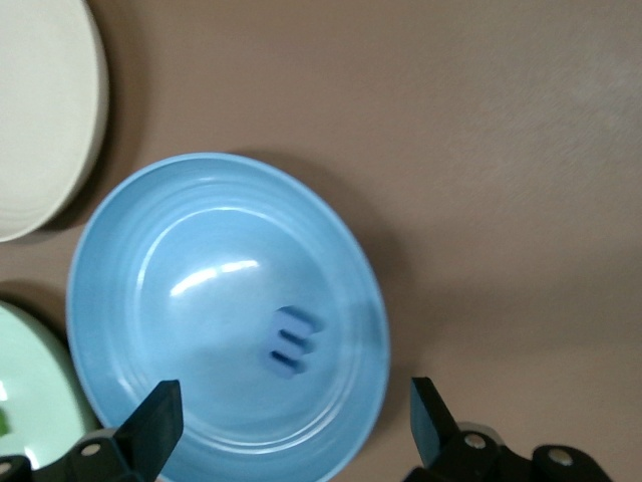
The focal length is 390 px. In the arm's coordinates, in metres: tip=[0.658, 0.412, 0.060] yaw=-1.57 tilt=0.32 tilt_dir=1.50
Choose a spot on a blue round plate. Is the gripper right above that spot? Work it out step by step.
Blue round plate: at (219, 280)
Where the gripper would land: (329, 345)
Offset right in the picture ~ -0.067 m
Offset up in the picture ~ 0.032 m
Picture right, in the arm's axes = (cos(yaw), sin(yaw)) = (cos(-1.57), sin(-1.57)) = (0.001, -1.000)
Picture up, in the arm's axes = (-sin(yaw), cos(yaw)) = (1.000, 0.001)
Move = offset right * picture right + offset up * picture up = -0.067 * (0.001, -1.000) + 0.032 * (1.000, 0.001) = (0.032, 0.067) m
New position = tip + move = (0.658, 0.412) + (0.032, 0.067) = (0.690, 0.479) m
Distance to move = sqrt(0.032**2 + 0.067**2) = 0.074 m
Lined up (within 0.02 m)? 0.074 >= 0.02, so no
